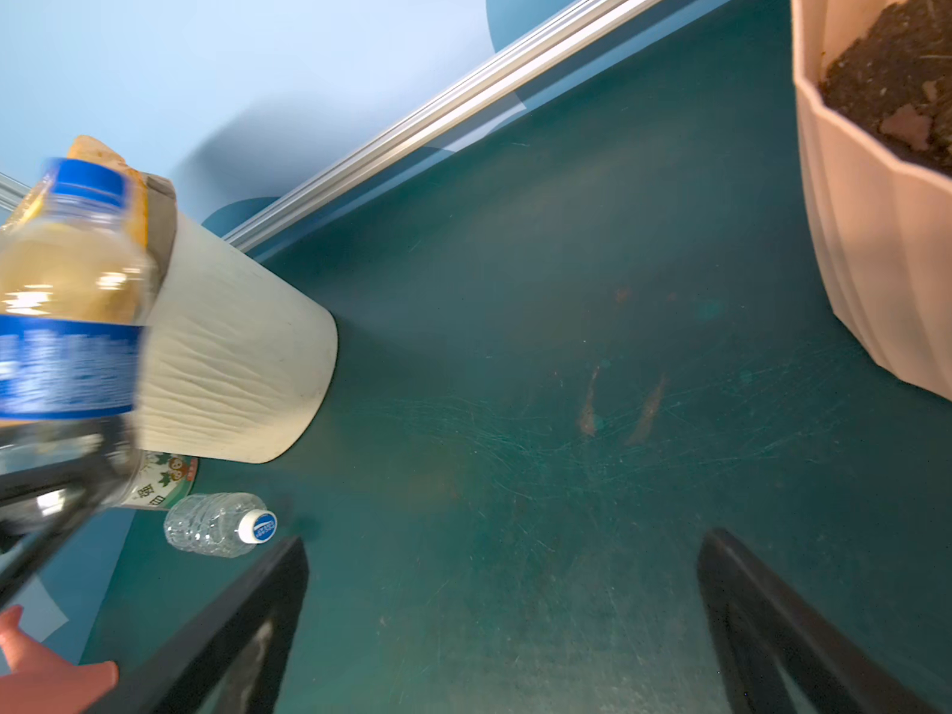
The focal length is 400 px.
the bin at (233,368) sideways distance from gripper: Left 27.1 cm.
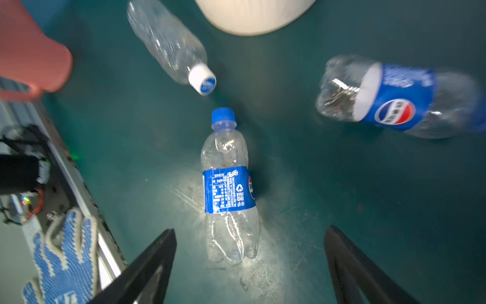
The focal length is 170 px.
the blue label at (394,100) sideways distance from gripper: Right 13.3 cm.
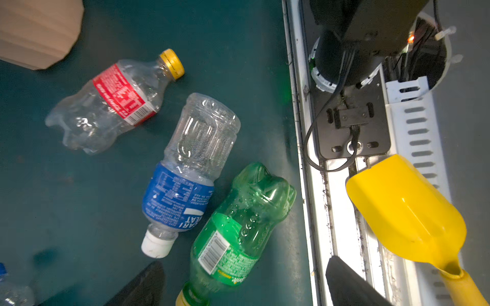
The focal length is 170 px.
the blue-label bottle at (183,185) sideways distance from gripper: Left 5.4 cm.
